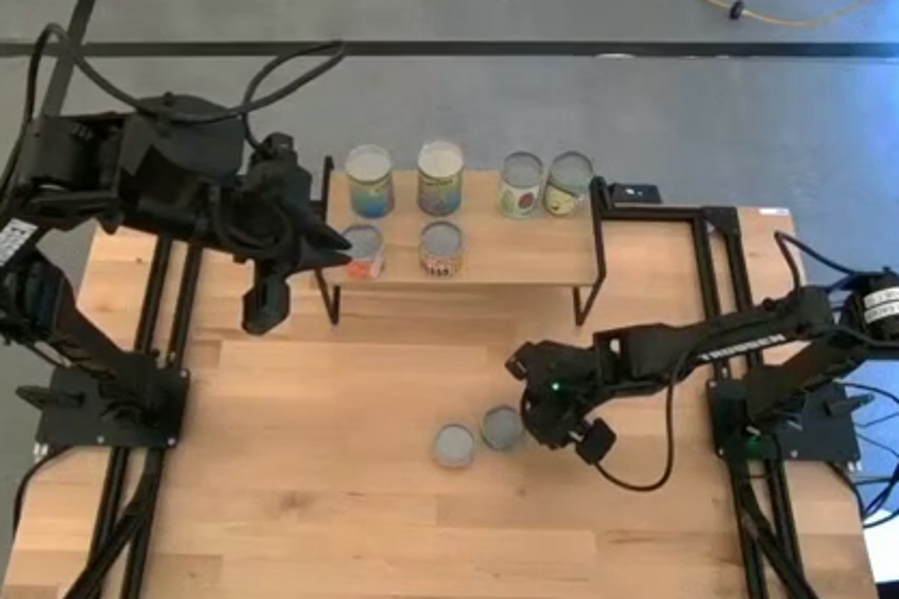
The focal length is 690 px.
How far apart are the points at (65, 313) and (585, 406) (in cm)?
61.8
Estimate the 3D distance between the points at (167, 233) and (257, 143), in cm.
10.2
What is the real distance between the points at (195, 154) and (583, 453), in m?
0.66
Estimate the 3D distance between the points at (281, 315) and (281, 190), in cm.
10.0
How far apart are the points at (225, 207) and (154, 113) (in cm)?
10.6
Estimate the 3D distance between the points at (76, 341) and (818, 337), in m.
0.79
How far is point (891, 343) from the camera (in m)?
0.67
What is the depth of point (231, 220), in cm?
55.1
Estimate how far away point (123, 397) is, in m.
0.90
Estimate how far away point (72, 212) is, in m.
0.50
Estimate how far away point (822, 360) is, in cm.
78.8
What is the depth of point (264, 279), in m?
0.56
